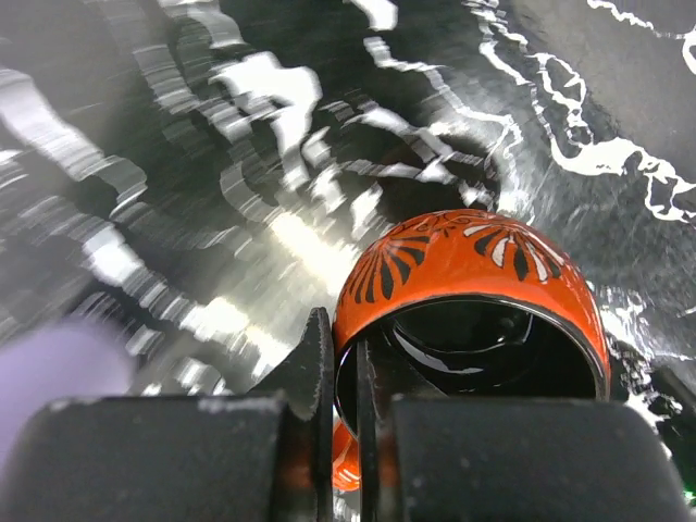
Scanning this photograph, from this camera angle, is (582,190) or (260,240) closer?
(582,190)

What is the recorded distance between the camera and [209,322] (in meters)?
0.24

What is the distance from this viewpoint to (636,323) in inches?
8.46

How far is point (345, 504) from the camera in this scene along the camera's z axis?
0.983 feet

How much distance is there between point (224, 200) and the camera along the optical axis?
0.21m

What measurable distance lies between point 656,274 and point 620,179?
5.4 cm

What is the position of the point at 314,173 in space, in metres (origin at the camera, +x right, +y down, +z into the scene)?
(-0.017, -0.043, 0.198)

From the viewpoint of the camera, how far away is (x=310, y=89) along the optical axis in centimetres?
18.3

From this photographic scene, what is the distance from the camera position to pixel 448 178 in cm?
19.3

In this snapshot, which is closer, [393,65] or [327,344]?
[327,344]

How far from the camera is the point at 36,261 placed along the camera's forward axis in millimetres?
236

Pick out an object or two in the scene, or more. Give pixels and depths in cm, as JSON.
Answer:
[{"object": "red cup", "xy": [479, 273], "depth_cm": 10.9}]

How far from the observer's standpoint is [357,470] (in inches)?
5.57

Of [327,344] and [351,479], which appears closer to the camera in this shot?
[327,344]

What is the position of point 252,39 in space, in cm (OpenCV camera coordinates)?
(-4.2, -9.4, 17.6)

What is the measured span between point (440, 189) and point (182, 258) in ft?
0.45

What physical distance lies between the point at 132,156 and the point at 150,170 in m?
0.01

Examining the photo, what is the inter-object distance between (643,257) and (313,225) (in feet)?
0.52
